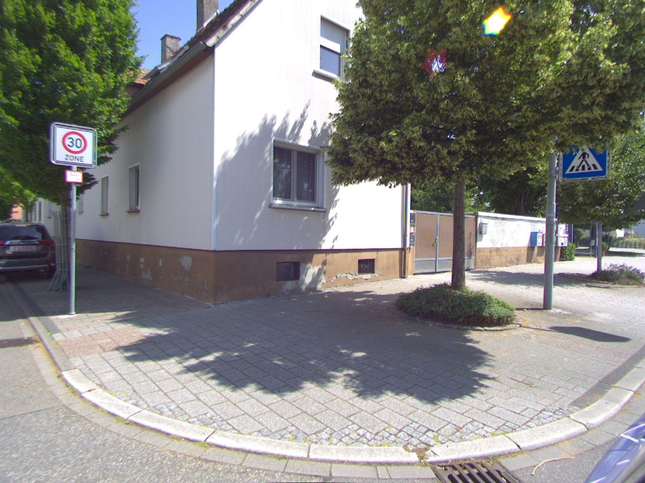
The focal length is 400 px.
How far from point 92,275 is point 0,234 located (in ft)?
8.74

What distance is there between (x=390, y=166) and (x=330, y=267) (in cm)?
381

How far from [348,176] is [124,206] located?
314 inches

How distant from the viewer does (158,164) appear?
942 cm

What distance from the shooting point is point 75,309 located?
713cm

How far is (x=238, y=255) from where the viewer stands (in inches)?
302

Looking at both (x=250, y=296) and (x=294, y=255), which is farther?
(x=294, y=255)

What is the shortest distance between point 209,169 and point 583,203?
11.6 metres

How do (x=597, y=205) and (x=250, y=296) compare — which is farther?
(x=597, y=205)

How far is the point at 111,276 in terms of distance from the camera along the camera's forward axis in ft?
38.6

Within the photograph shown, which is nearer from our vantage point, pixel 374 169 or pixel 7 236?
pixel 374 169

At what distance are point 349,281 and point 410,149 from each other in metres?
4.89

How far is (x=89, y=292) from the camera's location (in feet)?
28.9

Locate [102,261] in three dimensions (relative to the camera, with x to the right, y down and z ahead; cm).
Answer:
(-764, 66, 1368)

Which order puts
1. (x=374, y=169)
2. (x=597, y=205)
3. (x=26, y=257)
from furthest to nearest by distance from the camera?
1. (x=597, y=205)
2. (x=26, y=257)
3. (x=374, y=169)

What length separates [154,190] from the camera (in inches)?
380

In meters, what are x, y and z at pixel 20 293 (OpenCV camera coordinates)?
(-6.94, 1.15, 9.03)

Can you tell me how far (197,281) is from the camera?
26.0 feet

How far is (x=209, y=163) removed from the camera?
7.44 metres

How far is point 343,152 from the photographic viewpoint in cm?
710

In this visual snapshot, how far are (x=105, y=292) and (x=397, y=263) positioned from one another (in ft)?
23.8

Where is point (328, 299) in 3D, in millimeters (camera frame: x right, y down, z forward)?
(115, 1099, 7882)

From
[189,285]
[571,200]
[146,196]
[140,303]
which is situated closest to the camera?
[140,303]
